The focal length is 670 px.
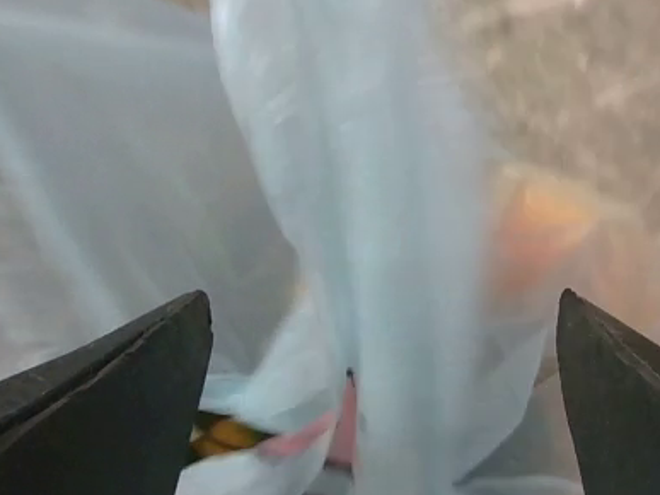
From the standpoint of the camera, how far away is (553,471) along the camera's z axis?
28.1 cm

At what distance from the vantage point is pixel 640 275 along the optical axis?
29.4cm

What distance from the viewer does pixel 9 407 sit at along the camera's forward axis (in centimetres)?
9.0

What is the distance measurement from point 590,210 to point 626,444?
23.3 cm

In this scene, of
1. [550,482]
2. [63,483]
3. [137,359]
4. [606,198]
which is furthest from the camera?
[606,198]

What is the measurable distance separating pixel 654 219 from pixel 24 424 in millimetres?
286

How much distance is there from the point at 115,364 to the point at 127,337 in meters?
0.01

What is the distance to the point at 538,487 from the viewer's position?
278 mm

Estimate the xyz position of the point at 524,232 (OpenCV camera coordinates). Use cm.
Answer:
(9.2, -0.7, 31.1)

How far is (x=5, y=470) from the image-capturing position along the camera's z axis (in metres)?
0.08

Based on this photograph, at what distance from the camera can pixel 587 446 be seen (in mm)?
121

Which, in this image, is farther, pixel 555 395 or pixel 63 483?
pixel 555 395

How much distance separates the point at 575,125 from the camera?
32.6cm

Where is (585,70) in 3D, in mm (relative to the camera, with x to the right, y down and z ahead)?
(132, -91, 331)

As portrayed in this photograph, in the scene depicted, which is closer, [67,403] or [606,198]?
[67,403]

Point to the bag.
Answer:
[340, 164]

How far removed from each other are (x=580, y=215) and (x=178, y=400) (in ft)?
0.78

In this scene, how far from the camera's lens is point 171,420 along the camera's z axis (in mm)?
130
